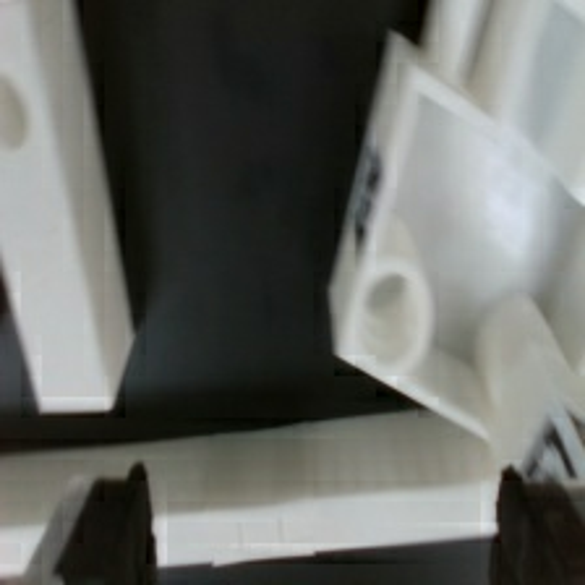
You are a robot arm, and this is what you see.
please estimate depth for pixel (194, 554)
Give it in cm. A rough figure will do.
20 cm

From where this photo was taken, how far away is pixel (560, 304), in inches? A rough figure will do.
8 in

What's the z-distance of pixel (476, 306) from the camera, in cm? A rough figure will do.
20 cm

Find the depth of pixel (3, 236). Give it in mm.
153 mm

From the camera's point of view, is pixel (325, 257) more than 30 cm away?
nope

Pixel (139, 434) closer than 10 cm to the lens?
nope

